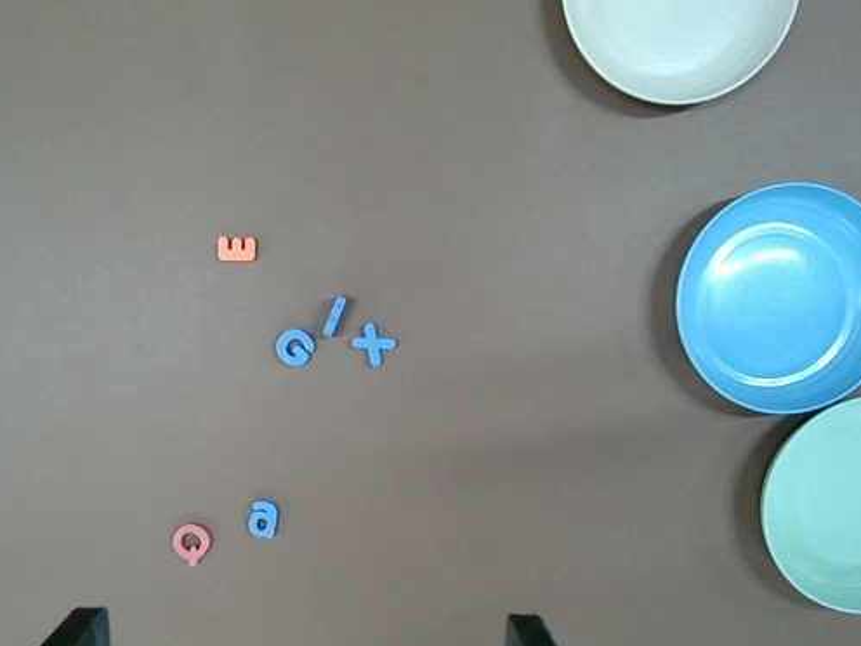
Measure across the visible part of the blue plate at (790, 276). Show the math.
Actual size ≈ 19.6 cm
Edges: (788, 184), (788, 412)
Apparent size = 412 − 184 = 228 px
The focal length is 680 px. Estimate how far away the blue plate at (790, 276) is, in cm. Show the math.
Distance from the camera = focal length × actual size ÷ apparent size = 680 × 19.6 ÷ 228 = 58.5 cm
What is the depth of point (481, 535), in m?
0.618
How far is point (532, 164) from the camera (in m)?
0.588
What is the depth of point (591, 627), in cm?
62.8
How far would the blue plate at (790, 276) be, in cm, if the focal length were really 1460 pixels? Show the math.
Distance from the camera = focal length × actual size ÷ apparent size = 1460 × 19.6 ÷ 228 = 125.5 cm
